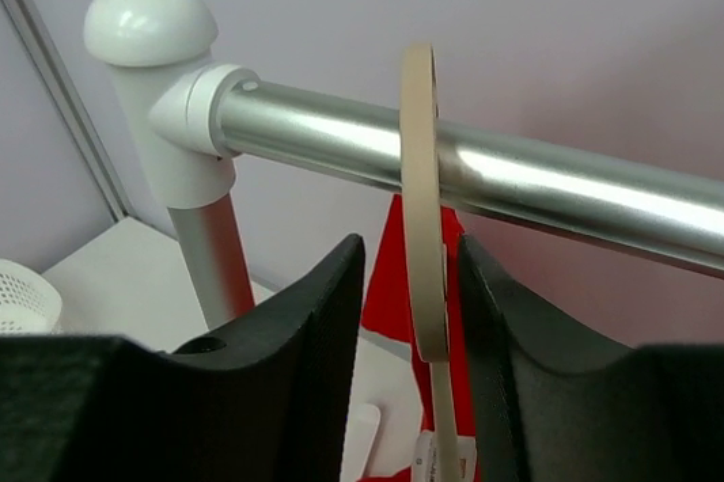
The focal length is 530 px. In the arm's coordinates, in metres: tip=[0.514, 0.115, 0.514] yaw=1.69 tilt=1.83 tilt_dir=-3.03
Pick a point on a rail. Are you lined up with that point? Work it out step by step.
Rail: pixel (588, 198)
Going straight down, the gripper lands at: (412, 240)
Error right in the picture ≈ 0.038 m
Error up in the picture ≈ -0.025 m, after correcting for the viewing angle (in raw pixels, the point is above the landing spot)
Picture right, in the arm's axes = (cos(yaw), sin(yaw)) = (cos(1.69), sin(1.69)) = (-0.119, 0.993)
Picture up, in the arm's axes = (-sin(yaw), cos(yaw)) = (-0.993, -0.119)
Move = error right × picture right + error up × picture up = 0.038 × (-0.119, 0.993) + (-0.025) × (-0.993, -0.119) = (0.020, 0.041) m
Goal = tip + move = (0.514, 0.115) + (0.020, 0.041) = (0.534, 0.156) m
Length of the move = √(0.020² + 0.041²) = 0.046 m
Lined up (within 0.02 m)? 0.046 ≥ 0.02, so no
